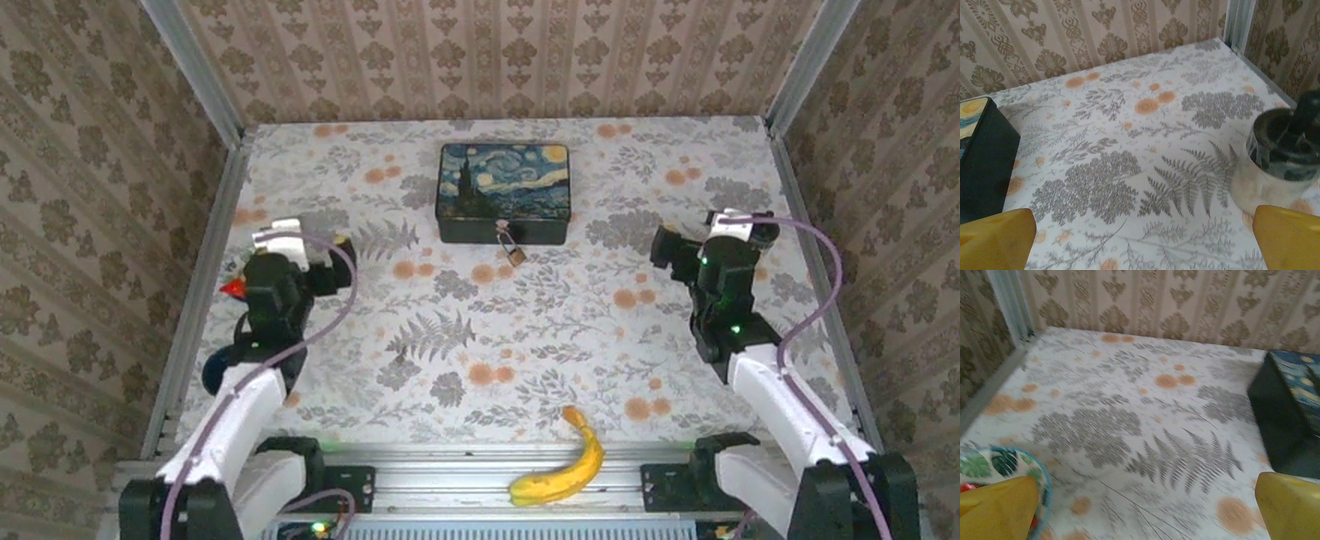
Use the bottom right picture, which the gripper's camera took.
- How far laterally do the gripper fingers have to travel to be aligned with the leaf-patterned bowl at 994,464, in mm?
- That's 158 mm to the left.
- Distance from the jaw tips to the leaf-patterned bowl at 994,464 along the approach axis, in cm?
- 10.9 cm more.
